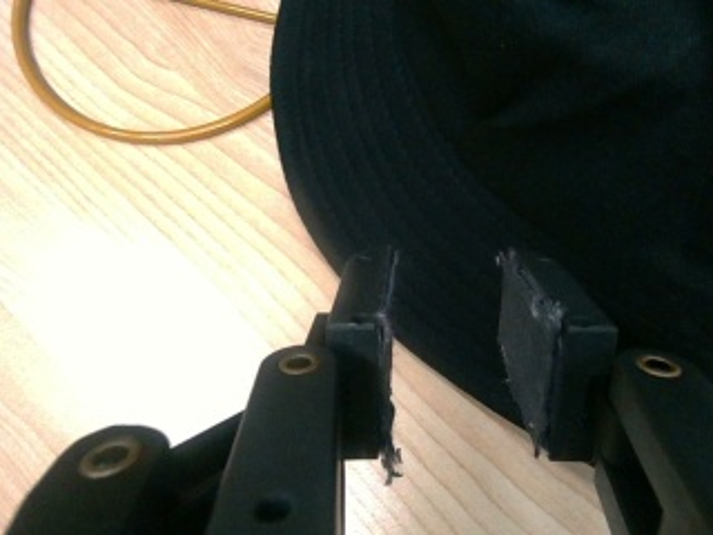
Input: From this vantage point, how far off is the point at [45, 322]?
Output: Depth: 20.9 cm.
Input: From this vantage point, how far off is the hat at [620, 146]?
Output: Depth: 12.0 cm.
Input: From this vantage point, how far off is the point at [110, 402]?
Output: Depth: 19.7 cm.
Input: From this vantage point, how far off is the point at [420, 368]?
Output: Depth: 18.6 cm.
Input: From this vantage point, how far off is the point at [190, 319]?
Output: Depth: 20.2 cm.
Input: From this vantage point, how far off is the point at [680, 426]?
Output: Depth: 5.5 cm.
